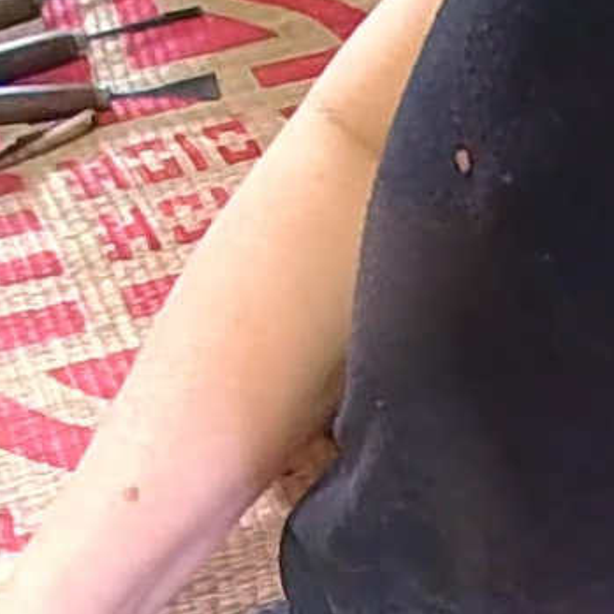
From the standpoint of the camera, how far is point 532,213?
0.155 m

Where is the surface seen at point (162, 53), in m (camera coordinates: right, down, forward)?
(-0.092, -0.161, 0.664)

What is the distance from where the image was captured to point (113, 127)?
62.6cm

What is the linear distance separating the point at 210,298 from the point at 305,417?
49mm

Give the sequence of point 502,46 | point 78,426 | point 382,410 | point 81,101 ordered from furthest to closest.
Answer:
point 81,101 → point 78,426 → point 382,410 → point 502,46

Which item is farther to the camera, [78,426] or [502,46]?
[78,426]

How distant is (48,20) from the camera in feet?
2.180

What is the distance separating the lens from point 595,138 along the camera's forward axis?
5.59 inches

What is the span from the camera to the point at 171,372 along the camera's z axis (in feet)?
1.087

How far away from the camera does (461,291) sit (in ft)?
0.598

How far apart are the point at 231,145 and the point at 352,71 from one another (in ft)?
1.058

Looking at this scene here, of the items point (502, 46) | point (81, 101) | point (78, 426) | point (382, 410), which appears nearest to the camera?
point (502, 46)

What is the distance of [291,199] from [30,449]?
255 mm

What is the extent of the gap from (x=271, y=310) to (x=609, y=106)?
193 millimetres

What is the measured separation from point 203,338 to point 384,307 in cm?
12.4

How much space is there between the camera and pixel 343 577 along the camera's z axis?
294 millimetres

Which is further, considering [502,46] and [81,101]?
[81,101]

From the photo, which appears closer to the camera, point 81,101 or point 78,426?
point 78,426

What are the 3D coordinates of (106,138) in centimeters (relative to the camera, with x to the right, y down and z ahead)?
(-12.0, -10.1, 62.2)

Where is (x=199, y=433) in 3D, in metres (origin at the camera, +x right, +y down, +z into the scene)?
(-0.034, 0.039, 0.328)

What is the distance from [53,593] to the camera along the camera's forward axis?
1.056ft

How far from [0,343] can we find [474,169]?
424 mm

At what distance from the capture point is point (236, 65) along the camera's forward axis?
0.661 metres
